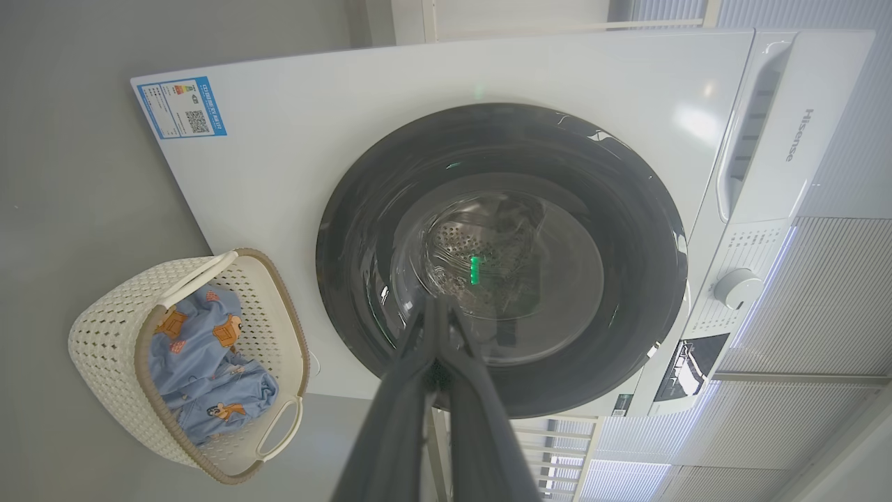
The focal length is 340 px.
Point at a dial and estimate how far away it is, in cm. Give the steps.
Position in the image: (737, 287)
Edges: (724, 304), (754, 272)
Size in pixels = √((754 - 724)² + (304 - 272)²) = 44 px
Actual size ≈ 5.1 cm
Depth = focal length × actual size / size in pixels = 340 × 5.1 / 44 = 39.4 cm
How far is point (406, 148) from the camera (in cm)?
35.9
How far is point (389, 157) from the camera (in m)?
0.36
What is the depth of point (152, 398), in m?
0.31
